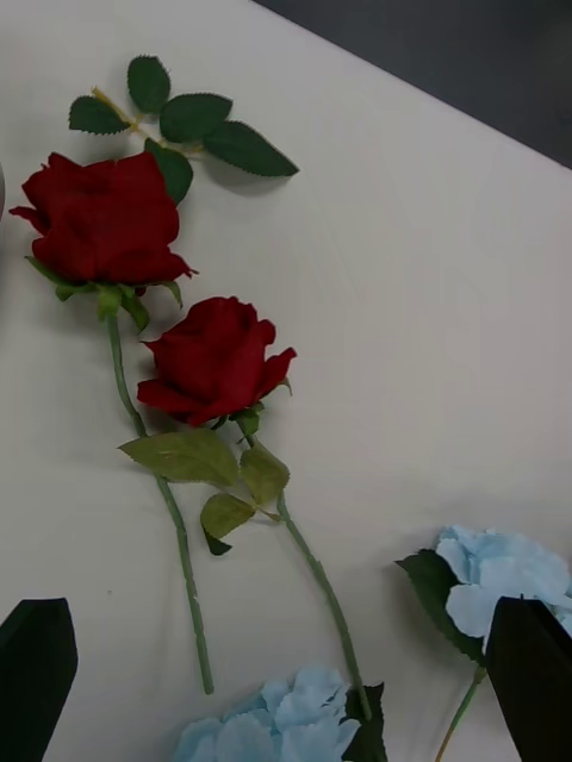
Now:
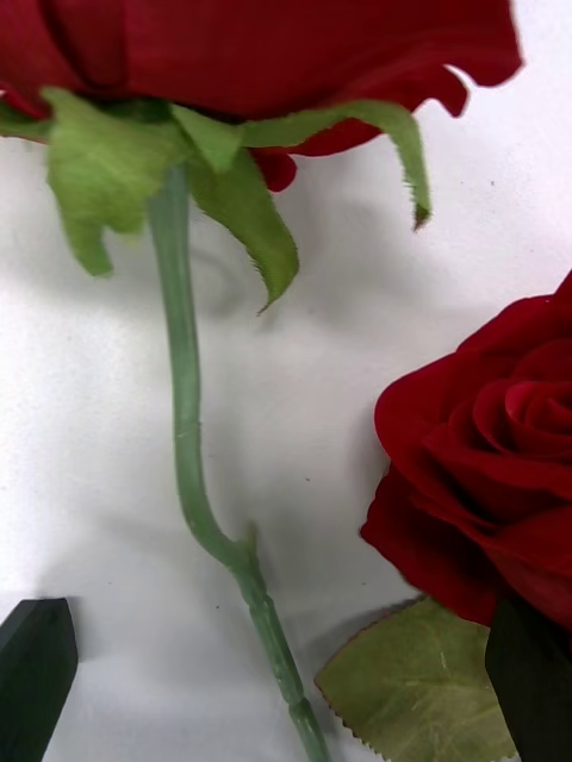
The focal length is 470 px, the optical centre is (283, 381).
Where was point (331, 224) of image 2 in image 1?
[159, 305]
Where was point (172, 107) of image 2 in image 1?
[115, 282]
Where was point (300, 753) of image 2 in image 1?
[162, 506]
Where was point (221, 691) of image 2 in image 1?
[128, 482]
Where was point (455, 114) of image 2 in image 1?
[191, 277]
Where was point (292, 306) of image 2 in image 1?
[146, 334]
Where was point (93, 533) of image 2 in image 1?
[74, 421]
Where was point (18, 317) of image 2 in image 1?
[42, 340]
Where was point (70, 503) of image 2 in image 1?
[65, 409]
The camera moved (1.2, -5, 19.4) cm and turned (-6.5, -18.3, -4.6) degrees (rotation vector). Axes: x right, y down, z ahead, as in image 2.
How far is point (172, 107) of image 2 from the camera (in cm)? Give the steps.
Same point in image 1: (115, 282)
Lens distortion: small
With the camera's turn undone = (115, 282) rotated by (6.5, 18.3, 4.6) degrees = (279, 225)
Parallax in y = 225 - 107 = 118 px
Pixels from centre = 225 - 381 = -156 px
Depth = (focal length * move down - pixels from centre * move ahead) / parallax = (470 * (-5) - (-156) * 19.4) / 118 = (-2350 - (-3026.4)) / 118 = 676.4 / 118 = 5.7 cm
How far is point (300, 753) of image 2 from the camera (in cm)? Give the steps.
Same point in image 1: (162, 506)
Lens distortion: too large to triangulate
Estimated depth ≈ 11.3 cm
